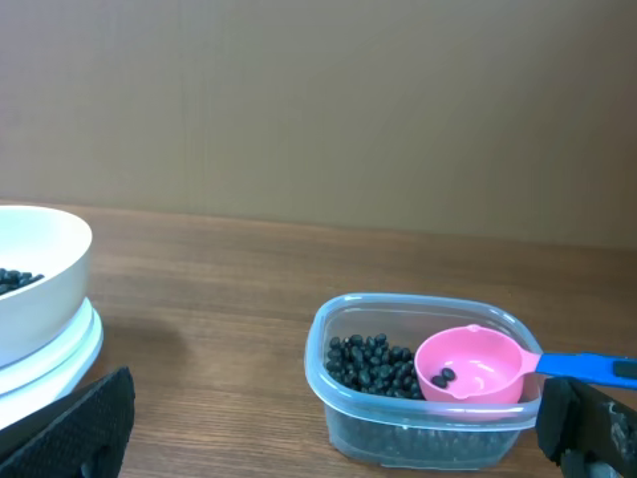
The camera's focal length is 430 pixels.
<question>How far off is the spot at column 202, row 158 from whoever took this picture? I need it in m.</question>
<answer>roughly 0.611 m</answer>
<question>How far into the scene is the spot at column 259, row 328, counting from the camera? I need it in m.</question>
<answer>roughly 0.412 m</answer>
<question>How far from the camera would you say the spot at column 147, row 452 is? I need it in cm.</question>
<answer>roughly 28.9 cm</answer>
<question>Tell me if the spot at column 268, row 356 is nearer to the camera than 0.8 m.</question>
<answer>yes</answer>
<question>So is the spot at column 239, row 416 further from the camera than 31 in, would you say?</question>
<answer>no</answer>
